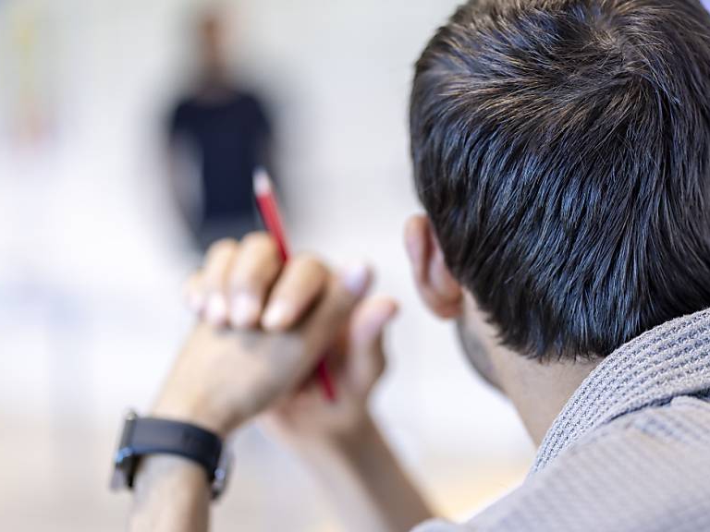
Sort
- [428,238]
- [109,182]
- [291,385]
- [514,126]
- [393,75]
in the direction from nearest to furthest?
[514,126] < [428,238] < [291,385] < [393,75] < [109,182]

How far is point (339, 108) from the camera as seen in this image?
3.36 meters

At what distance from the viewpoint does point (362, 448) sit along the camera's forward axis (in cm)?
93

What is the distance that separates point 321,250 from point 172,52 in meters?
1.07

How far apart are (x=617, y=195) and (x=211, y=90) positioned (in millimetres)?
3065

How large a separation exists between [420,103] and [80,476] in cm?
287

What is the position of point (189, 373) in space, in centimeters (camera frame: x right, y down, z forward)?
(-15, 10, 82)

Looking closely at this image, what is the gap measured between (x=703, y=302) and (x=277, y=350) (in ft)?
1.29

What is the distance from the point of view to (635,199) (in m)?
0.56

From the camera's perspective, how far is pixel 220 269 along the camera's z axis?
0.84m

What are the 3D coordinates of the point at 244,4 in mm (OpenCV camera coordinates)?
(-438, -1040, 3516)

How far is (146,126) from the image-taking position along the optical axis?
3.77m

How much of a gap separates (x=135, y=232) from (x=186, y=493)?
3177mm

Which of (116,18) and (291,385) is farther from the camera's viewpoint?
(116,18)

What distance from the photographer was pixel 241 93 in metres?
3.43

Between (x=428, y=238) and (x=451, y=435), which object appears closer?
(x=428, y=238)

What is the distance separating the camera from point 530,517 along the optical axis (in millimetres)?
411

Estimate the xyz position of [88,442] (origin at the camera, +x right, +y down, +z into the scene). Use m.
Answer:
(-1.08, 0.71, 3.59)

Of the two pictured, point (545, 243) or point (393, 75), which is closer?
point (545, 243)

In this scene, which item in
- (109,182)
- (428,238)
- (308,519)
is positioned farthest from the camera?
(109,182)

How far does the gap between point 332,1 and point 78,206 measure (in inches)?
57.4

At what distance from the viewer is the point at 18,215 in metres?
4.01

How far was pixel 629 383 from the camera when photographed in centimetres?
49
